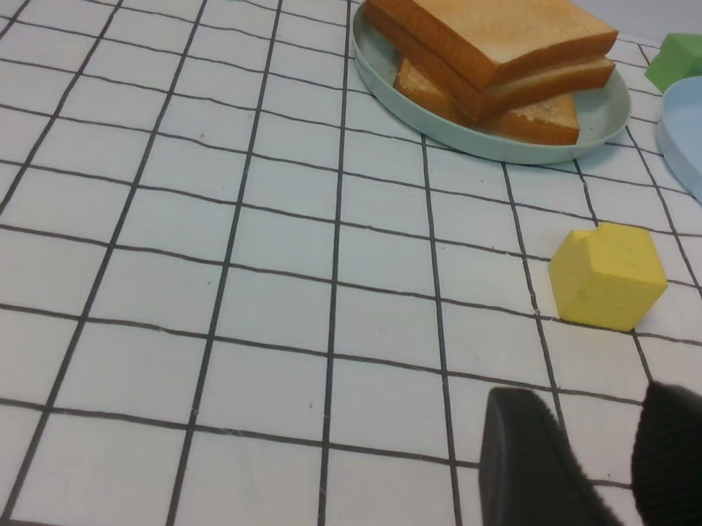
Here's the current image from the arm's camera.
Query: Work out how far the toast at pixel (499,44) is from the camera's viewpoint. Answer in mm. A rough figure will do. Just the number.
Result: 359
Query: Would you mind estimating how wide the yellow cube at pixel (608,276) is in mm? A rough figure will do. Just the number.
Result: 54
